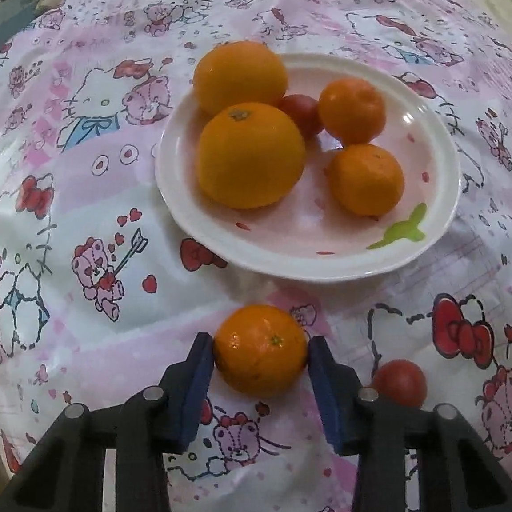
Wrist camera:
<question>Not the length, the width: how wide is the large orange at 258,345?
(a) 40 millimeters
(b) 18 millimeters</question>
<answer>a</answer>
<question>Please give distance of the white plate at 303,237 from the small red fruit at 298,106.
(a) 50 millimeters
(b) 89 millimeters
(c) 159 millimeters</question>
<answer>b</answer>
